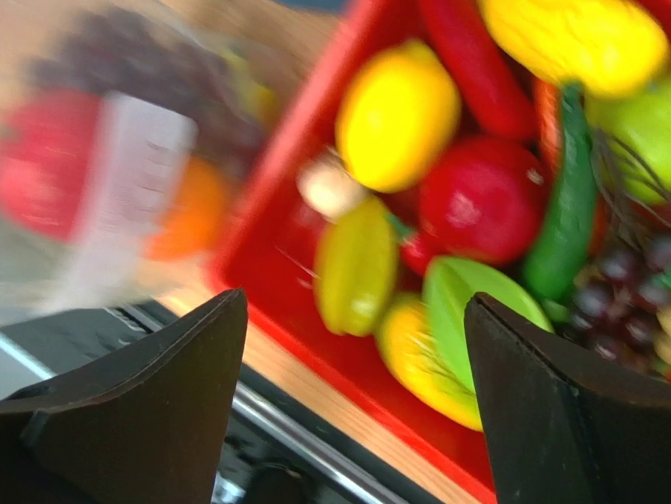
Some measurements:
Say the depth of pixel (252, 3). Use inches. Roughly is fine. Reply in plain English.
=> It's roughly 14 inches from the lens.
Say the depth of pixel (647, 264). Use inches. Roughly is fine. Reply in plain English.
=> It's roughly 10 inches from the lens.
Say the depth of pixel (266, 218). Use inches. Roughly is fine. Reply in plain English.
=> It's roughly 13 inches from the lens.
